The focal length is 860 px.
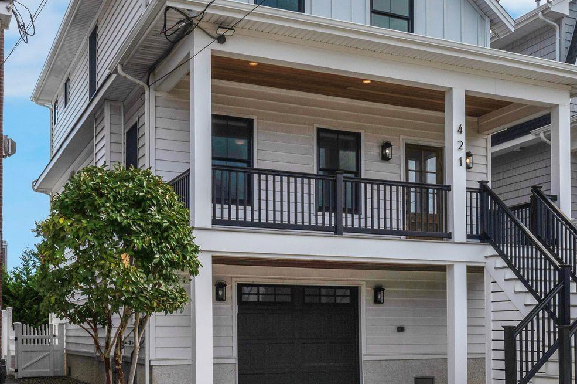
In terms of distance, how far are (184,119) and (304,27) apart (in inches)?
125

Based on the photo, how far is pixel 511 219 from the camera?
13.3 meters

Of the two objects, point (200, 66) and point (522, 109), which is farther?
point (522, 109)

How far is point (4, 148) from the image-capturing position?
63.8 feet

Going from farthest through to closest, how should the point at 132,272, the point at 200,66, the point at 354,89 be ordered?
the point at 354,89 > the point at 200,66 > the point at 132,272

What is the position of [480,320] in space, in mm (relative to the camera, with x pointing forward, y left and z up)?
(16503, -3752, -2524)

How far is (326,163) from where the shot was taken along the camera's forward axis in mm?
15413

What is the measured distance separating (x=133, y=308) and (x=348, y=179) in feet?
15.1

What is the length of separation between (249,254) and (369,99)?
456cm

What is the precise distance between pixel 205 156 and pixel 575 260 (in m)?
5.71

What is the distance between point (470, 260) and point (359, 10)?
4.94m

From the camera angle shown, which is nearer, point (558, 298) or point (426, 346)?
point (558, 298)

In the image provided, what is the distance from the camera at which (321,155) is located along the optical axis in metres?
15.4

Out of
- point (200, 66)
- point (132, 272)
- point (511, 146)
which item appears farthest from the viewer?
point (511, 146)

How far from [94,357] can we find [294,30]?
8603 mm

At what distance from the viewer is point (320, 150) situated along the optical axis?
50.5 feet

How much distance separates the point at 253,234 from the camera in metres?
12.4

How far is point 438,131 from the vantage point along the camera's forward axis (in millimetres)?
16296

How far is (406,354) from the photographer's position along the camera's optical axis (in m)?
15.8

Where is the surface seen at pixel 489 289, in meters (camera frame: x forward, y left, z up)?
(13.65, -3.25, -1.58)

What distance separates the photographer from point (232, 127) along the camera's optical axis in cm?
1475

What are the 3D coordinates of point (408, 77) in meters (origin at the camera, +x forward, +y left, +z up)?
(13.34, -1.87, 1.80)

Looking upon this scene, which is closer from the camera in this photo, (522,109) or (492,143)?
(522,109)
